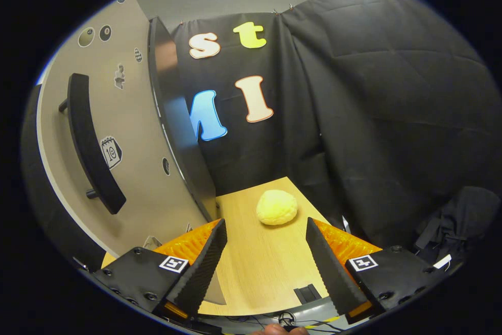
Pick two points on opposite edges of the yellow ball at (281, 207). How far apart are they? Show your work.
Actual size ≈ 15.5 cm
Edge pixels: (256, 207), (297, 207)
Size in the image = 297 - 256 = 41 px
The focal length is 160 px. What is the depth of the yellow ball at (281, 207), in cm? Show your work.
Depth = focal length × actual size / size in the image = 160 × 15.5 / 41 = 60.5 cm
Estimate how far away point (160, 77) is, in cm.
29.4
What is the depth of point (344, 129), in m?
0.690
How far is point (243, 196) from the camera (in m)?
0.802
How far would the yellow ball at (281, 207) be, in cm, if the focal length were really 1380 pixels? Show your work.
Depth = focal length × actual size / size in the image = 1380 × 15.5 / 41 = 521.7 cm
